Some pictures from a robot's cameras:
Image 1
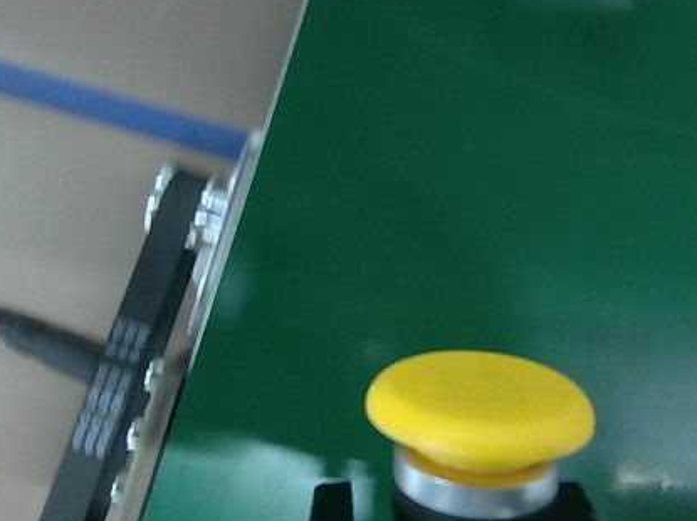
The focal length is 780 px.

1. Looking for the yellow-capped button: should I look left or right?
right
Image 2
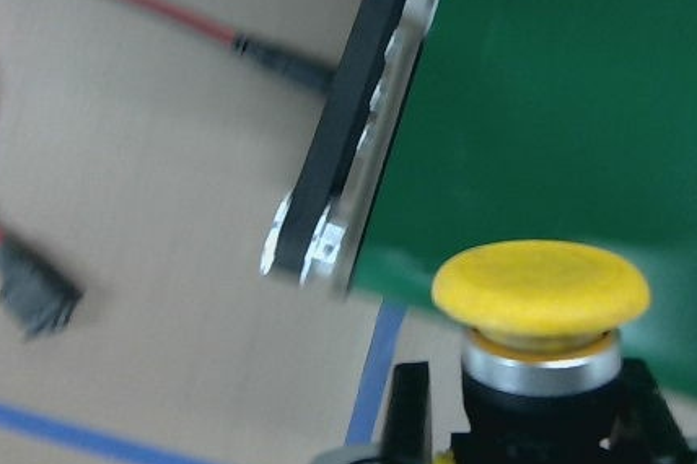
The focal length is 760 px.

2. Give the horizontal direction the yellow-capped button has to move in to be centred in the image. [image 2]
left
